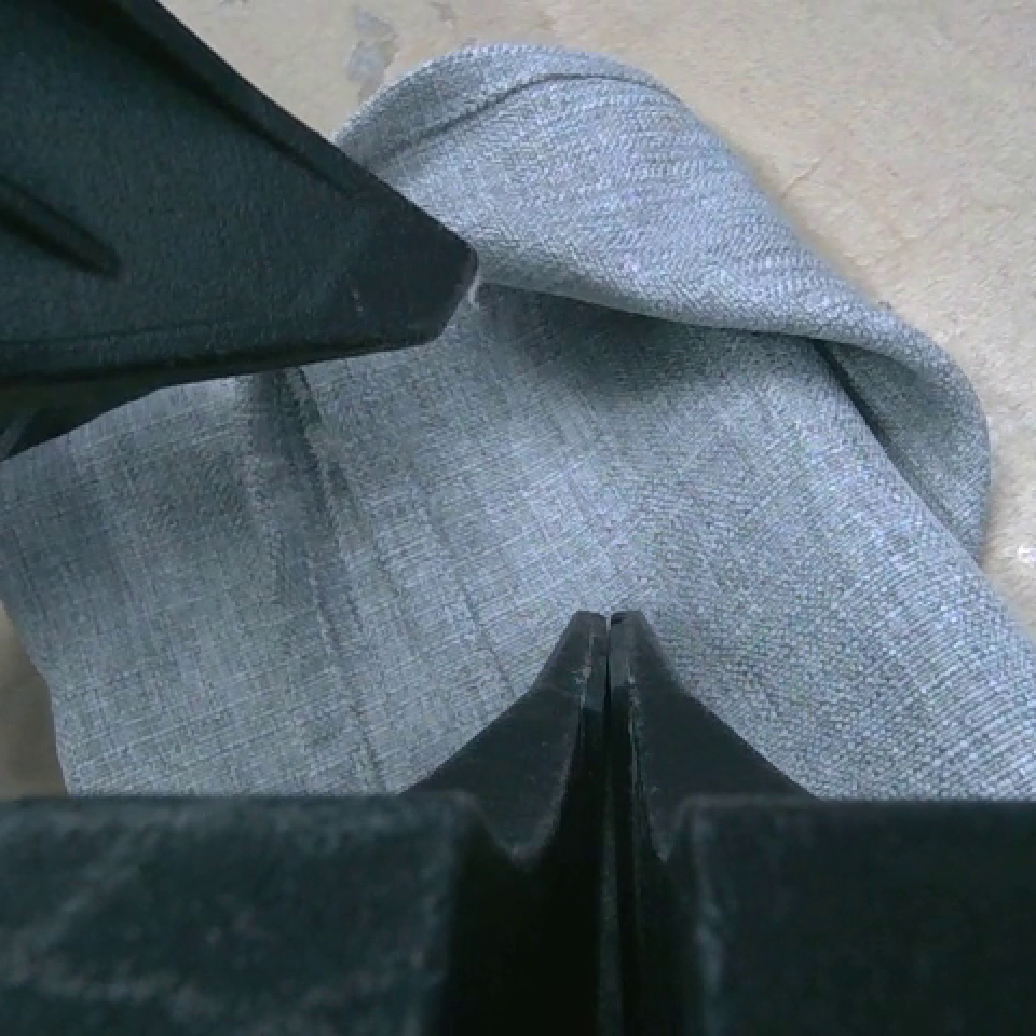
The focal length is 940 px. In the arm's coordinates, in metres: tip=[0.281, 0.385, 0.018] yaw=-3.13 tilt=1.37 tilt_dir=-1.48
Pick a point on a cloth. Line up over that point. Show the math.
Cloth: pixel (305, 549)
Spot straight below the gripper: (628, 648)
Error right in the picture ≈ -0.054 m
Error up in the picture ≈ 0.019 m
Picture right, in the arm's axes = (cos(yaw), sin(yaw)) = (cos(-3.13), sin(-3.13)) = (-1.000, -0.012)
Picture up, in the arm's axes = (-sin(yaw), cos(yaw)) = (0.012, -1.000)
Move = error right × picture right + error up × picture up = -0.054 × (-1.000, -0.012) + 0.019 × (0.012, -1.000) = (0.054, -0.018) m
New position = tip + move = (0.281, 0.385) + (0.054, -0.018) = (0.335, 0.367) m
Distance to move = √(0.054² + (-0.018)²) = 0.057 m
Already lined up (within 0.02 m)? 0.057 ≥ 0.02, so no
